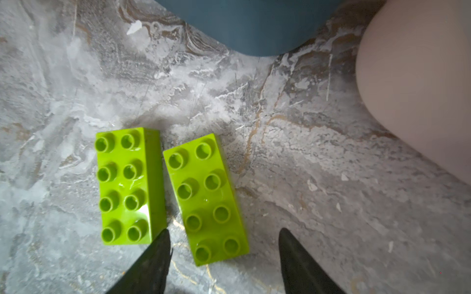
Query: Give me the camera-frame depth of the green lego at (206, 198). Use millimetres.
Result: 90
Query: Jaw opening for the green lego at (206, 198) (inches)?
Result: 1.2
